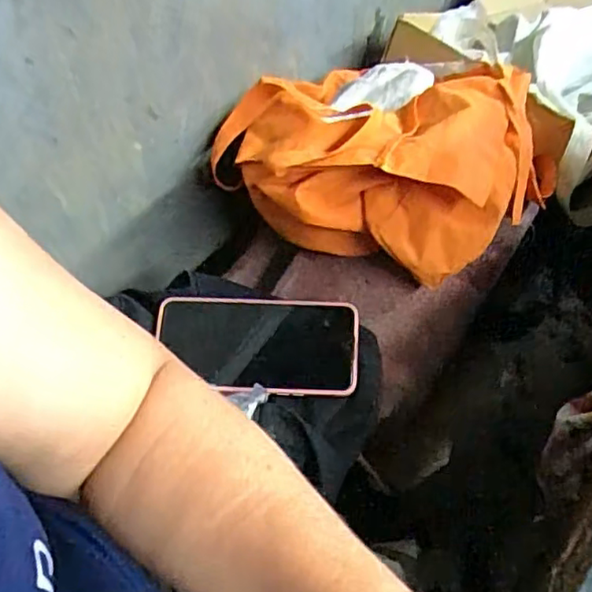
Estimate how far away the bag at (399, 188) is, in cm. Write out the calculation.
Opposite edges: (211, 176), (534, 161)
Real size parallel to the image plane ≈ 29.8 cm
Size in the image = √((534 − 211)² + (176 − 161)²) = 323 px
Focal length ≈ 620 px
Distance = focal length × real size ÷ size in the image = 620 × 29.8 ÷ 323 = 57.2 cm
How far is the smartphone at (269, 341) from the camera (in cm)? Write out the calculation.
Opposite edges: (156, 338), (359, 345)
Real size parallel to the image plane ≈ 16.5 cm
Size in the image = √((359 − 156)² + (345 − 338)²) = 203 px
Distance = focal length × real size ÷ size in the image = 620 × 16.5 ÷ 203 = 50.4 cm
